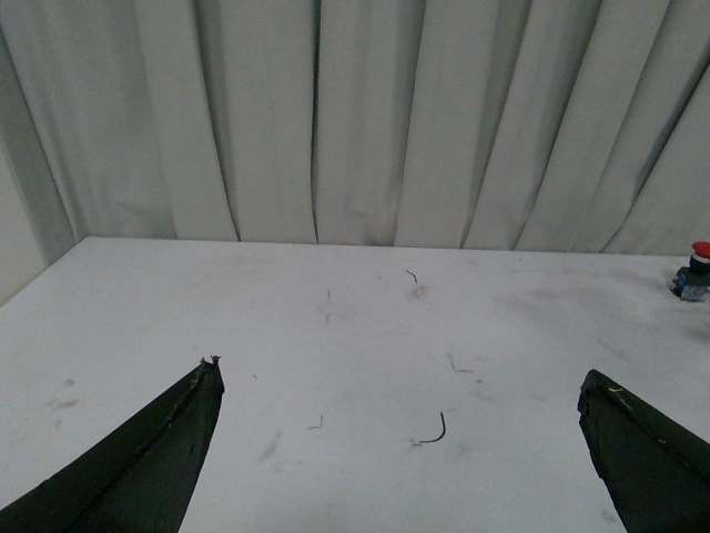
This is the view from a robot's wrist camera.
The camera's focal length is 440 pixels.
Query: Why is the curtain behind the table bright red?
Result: It isn't red; it's pale grey.
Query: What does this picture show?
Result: It shows a mostly bare white table in front of a grey curtain, seen between two dark gripper fingers.
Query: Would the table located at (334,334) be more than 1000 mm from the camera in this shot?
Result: No
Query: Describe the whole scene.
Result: A white, scuffed tabletop with a few dark marks and thin strands on it stretches back to a pale grey curtain hanging in folds. Two dark gripper fingers reach in from the lower left and lower right. At the right edge, a small object with a red top is partly in view.
